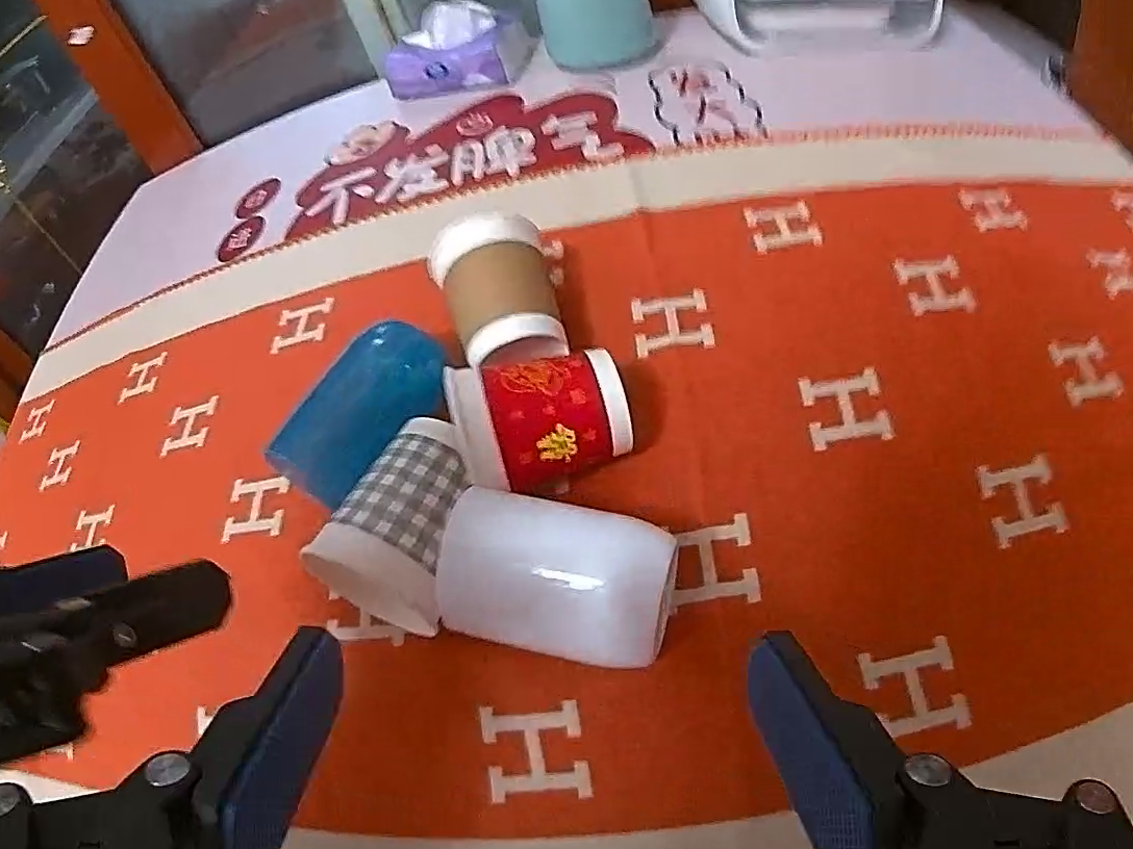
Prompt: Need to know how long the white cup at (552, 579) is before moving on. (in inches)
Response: I make the white cup at (552, 579) about 3.8 inches.

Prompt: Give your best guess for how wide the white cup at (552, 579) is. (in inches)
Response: I'd say 2.5 inches.

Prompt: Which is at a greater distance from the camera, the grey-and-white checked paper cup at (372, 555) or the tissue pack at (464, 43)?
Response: It would be the tissue pack.

